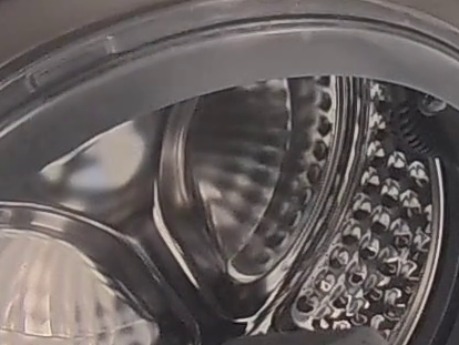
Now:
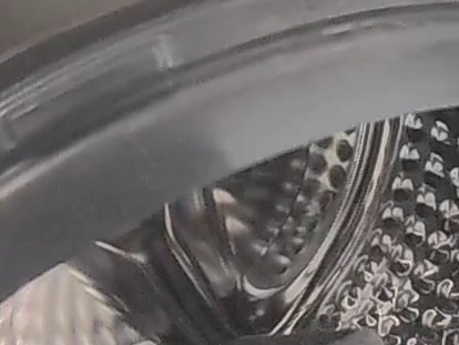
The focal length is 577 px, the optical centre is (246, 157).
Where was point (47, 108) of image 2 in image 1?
[50, 69]
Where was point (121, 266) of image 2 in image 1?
[118, 247]
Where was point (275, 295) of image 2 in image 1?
[258, 280]
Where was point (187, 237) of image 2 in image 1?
[177, 226]
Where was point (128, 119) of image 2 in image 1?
[89, 75]
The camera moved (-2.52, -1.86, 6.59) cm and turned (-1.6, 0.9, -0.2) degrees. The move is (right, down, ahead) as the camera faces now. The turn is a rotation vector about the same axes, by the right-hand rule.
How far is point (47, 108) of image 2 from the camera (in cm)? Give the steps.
Same point in image 1: (50, 69)
Lens distortion: too large to triangulate
Estimated depth: about 6.0 cm
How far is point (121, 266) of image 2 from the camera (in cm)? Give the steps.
Same point in image 1: (118, 247)
Lens distortion: small
Corrected for the turn = (118, 247) rotated by (1.6, -0.9, 0.2) degrees = (109, 230)
Parallax in y = 230 - 266 = -36 px
Pixels from centre = 230 - 157 = 73 px
Depth = (focal length * move down - pixels from centre * move ahead) / parallax = (577 * (-1.86) - 73 * 6.59) / (-36) = (-1073.22 - 481.07) / (-36) = -1554.29 / (-36) = 43.2 cm
